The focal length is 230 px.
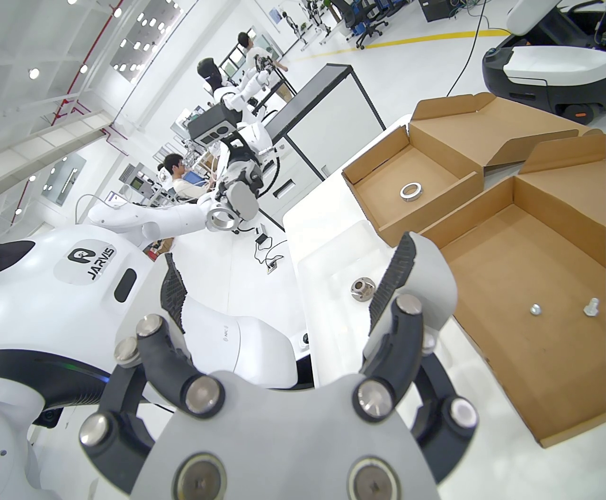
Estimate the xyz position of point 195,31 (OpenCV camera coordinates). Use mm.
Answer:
(-1892, -4204, 4281)

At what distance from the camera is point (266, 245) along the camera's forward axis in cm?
267.5

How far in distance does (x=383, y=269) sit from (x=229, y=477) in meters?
0.511

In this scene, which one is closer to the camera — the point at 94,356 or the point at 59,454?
the point at 94,356

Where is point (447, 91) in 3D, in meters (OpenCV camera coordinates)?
(1.335, -1.293, 1.823)

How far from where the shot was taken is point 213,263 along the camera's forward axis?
11.567 ft

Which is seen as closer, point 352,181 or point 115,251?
point 115,251

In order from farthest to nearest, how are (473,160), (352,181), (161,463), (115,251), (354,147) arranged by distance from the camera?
(354,147) > (352,181) > (473,160) > (115,251) > (161,463)

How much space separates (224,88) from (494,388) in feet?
6.877

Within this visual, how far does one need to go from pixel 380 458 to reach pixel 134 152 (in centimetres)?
716.9

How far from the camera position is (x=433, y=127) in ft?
1.896

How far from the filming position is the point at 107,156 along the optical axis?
5.392 metres

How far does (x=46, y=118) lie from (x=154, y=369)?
741.6 centimetres

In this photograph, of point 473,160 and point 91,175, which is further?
point 91,175

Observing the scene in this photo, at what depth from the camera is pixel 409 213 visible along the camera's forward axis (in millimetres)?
455

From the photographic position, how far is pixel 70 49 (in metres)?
3.971

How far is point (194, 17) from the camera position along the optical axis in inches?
163.52

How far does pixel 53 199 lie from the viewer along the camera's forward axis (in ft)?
16.374

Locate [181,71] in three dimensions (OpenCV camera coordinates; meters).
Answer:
(-2.336, -3.618, 4.663)

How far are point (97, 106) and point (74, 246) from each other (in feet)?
23.453

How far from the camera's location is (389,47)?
10.280ft

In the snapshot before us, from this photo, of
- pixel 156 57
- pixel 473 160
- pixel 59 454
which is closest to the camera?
pixel 473 160

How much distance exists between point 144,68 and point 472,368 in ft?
22.440
